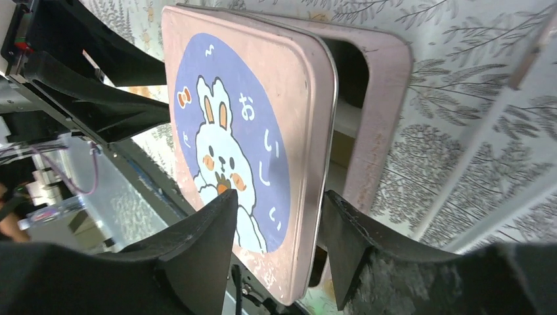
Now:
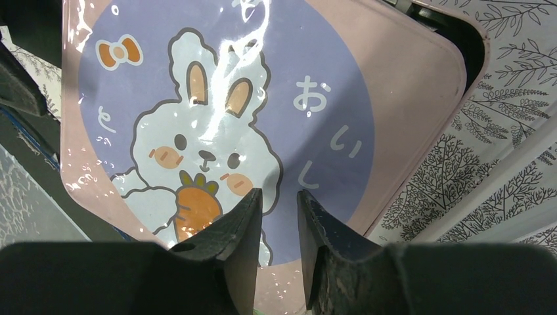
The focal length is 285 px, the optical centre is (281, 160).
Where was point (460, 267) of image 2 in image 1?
on the gripper
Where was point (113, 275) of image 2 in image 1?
on the gripper
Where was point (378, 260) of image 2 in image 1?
on the gripper
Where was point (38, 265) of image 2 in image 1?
on the gripper
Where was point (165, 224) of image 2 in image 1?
hidden
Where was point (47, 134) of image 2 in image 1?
[153, 174]
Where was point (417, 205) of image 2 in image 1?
[415, 197]
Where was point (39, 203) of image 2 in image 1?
[158, 226]
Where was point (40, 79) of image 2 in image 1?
[143, 136]
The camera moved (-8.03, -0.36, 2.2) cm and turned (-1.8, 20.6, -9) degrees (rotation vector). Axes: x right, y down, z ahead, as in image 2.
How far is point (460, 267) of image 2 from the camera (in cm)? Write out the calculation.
Same point in image 1: it moves with the camera, so can't triangulate
Estimated depth ≈ 3.2 cm
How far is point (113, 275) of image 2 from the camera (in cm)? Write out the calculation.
Same point in image 1: it moves with the camera, so can't triangulate
Estimated depth ≈ 3.2 cm
